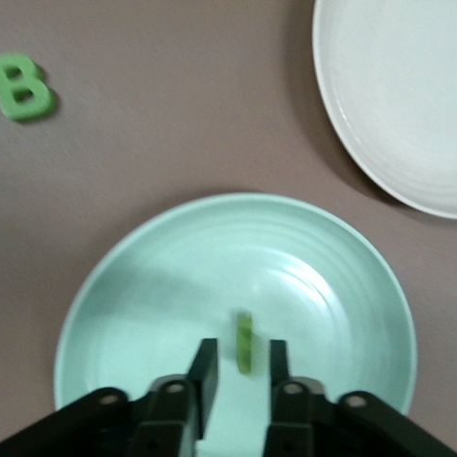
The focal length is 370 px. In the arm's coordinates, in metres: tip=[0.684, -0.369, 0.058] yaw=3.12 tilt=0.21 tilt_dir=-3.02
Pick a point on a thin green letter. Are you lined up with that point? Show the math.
Thin green letter: at (243, 341)
Spot straight below the gripper: (230, 331)
Gap right in the picture ≈ 0.006 m
Gap up in the picture ≈ -0.004 m
Picture right, in the arm's axes = (cos(yaw), sin(yaw)) = (cos(3.12), sin(3.12)) = (-1.000, 0.022)
Picture up, in the arm's axes = (-sin(yaw), cos(yaw)) = (-0.022, -1.000)
Move = gap right * picture right + gap up * picture up = 0.006 * (-1.000, 0.022) + (-0.004) * (-0.022, -1.000) = (-0.006, 0.004) m
New position = tip + move = (0.684, -0.369) + (-0.006, 0.004) = (0.678, -0.365) m
Distance to move = sqrt((-0.006)^2 + 0.004^2) = 0.007 m
Lined up (within 0.02 m)? 0.007 < 0.02, so yes
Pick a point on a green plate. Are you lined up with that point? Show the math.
Green plate: at (149, 276)
Spot straight below the gripper: (230, 331)
Gap right in the picture ≈ -0.045 m
Gap up in the picture ≈ 0.036 m
Picture right, in the arm's axes = (cos(yaw), sin(yaw)) = (cos(3.12), sin(3.12)) = (-1.000, 0.022)
Picture up, in the arm's axes = (-sin(yaw), cos(yaw)) = (-0.022, -1.000)
Move = gap right * picture right + gap up * picture up = -0.045 * (-1.000, 0.022) + 0.036 * (-0.022, -1.000) = (0.044, -0.037) m
New position = tip + move = (0.684, -0.369) + (0.044, -0.037) = (0.728, -0.406) m
Distance to move = sqrt(0.044^2 + (-0.037)^2) = 0.057 m
Lined up (within 0.02 m)? 0.057 >= 0.02, so no
